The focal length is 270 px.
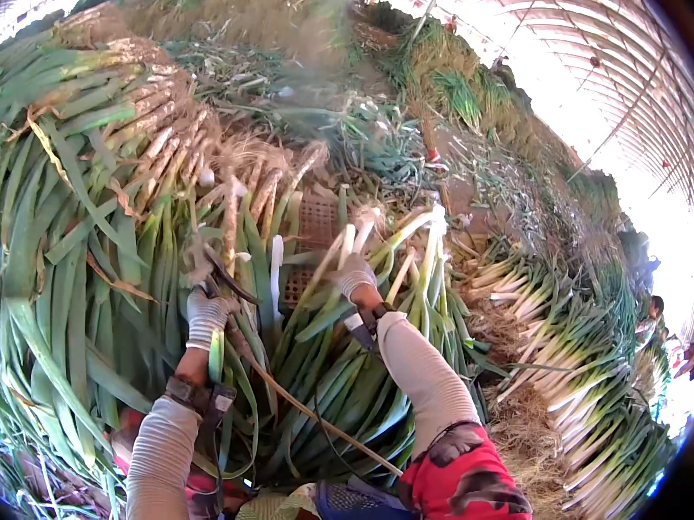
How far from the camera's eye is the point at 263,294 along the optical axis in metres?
0.542

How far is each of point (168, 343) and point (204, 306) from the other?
0.115 m

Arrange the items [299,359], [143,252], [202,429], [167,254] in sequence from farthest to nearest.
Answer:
[299,359] > [167,254] > [143,252] > [202,429]

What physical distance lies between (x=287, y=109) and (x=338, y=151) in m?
0.388

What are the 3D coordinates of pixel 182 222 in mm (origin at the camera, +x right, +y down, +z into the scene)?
(-323, -72, 451)

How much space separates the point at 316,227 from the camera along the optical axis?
0.729m

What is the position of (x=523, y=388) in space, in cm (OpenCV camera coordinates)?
(56.9, 40.8, 63.8)

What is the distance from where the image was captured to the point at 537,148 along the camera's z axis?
8.823ft

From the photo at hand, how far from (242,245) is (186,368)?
31.1 centimetres

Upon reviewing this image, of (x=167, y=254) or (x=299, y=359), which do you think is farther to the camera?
(x=299, y=359)

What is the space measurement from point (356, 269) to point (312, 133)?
994 mm

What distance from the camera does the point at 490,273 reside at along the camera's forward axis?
116.6 centimetres

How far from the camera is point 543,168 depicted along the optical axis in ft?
8.415

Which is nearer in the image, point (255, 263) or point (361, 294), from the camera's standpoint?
point (361, 294)

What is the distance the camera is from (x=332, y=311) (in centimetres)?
54.1

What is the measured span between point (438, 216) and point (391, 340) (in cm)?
56.6

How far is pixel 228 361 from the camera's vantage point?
35.9cm

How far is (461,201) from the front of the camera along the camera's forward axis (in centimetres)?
162.3

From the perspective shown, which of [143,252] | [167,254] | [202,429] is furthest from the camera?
[167,254]

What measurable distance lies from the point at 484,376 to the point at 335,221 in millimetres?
714

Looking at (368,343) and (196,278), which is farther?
(368,343)

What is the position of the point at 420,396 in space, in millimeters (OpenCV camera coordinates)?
(106, 193, 332)

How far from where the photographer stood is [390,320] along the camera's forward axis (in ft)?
1.356
